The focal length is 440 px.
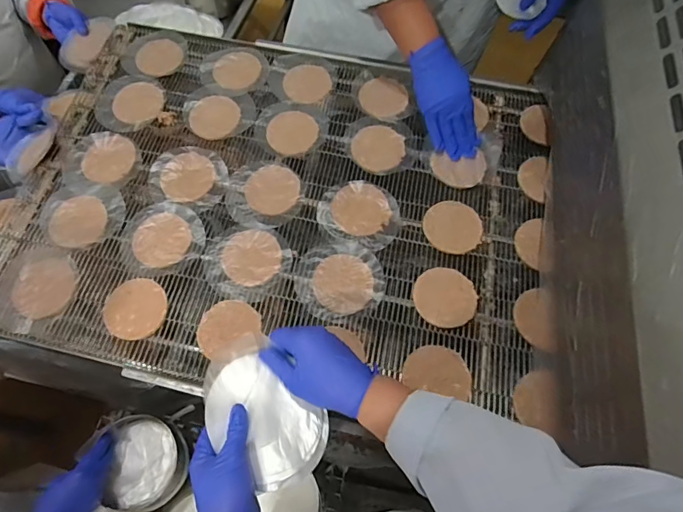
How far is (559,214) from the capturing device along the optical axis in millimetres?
605

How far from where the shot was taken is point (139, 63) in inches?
30.57

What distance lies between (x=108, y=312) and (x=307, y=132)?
41.4 centimetres

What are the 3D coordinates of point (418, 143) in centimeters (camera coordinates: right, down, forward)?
(12.5, -18.6, 74.7)

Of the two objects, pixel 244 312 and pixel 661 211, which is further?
pixel 244 312

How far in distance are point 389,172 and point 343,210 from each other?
0.108 meters

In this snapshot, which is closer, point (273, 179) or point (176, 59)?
point (273, 179)

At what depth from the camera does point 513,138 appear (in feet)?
2.541

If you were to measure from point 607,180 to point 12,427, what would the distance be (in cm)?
176.4

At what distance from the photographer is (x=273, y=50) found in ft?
2.684

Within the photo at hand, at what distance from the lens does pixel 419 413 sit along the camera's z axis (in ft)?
1.352

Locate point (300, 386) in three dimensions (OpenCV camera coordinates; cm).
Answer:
(-4.3, 13.4, 45.3)

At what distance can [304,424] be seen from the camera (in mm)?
472

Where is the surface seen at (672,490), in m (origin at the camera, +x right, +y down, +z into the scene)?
(0.224, 0.160, 0.324)

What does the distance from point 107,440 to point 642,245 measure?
30.76 inches

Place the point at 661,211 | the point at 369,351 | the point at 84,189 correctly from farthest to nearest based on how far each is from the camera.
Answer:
the point at 84,189, the point at 369,351, the point at 661,211

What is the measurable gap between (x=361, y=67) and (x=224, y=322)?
1.730 feet

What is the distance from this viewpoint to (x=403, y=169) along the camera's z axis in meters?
0.725

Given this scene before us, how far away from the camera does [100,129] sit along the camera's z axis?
2.335 ft

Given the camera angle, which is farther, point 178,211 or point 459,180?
point 459,180

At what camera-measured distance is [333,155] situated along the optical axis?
72.2 cm

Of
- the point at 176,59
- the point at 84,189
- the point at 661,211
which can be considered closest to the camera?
the point at 661,211

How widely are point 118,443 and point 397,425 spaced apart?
560 mm
